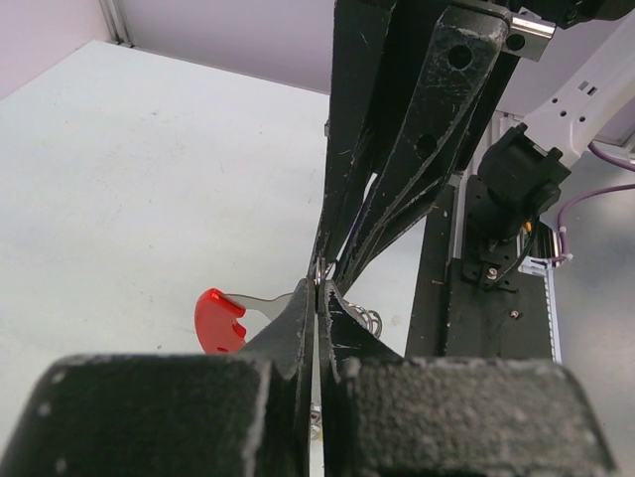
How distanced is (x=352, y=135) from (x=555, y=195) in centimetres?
35.7

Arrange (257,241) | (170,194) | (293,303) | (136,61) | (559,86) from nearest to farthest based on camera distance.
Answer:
(293,303), (257,241), (170,194), (559,86), (136,61)

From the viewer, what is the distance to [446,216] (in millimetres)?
570

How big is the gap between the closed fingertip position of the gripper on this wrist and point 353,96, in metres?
0.07

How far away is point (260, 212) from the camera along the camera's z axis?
526 millimetres

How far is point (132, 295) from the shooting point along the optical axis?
432 millimetres

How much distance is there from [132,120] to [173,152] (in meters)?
0.11

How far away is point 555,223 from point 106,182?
2.108 ft

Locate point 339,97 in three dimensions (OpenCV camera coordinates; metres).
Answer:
(0.007, -0.057, 0.153)

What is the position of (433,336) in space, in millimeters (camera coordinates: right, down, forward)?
(129, 109, 445)

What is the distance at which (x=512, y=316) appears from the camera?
17.80 inches

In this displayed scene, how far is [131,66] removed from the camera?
0.72 meters

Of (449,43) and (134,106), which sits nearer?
(449,43)

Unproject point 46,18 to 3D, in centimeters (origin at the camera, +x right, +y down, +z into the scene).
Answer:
(-47.4, -38.5, 66.3)

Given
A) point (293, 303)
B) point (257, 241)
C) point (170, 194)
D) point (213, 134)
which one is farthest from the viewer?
point (213, 134)

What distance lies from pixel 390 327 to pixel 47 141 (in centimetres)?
56.5

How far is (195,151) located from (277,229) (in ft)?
0.65

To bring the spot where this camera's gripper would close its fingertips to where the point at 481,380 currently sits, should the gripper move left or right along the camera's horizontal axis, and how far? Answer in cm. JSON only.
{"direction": "right", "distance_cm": 1.6}

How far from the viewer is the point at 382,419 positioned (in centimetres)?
3.1

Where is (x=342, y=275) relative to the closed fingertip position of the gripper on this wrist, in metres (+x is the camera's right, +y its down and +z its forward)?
(0.012, -0.002, 0.026)

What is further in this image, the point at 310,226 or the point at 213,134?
the point at 213,134

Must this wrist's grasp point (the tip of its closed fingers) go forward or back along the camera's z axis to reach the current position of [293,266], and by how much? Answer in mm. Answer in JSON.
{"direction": "forward", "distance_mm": 327}

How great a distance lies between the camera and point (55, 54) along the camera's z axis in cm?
69.6

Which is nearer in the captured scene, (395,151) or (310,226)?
(395,151)

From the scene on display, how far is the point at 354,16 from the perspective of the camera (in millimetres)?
136

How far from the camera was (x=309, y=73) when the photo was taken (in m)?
0.77
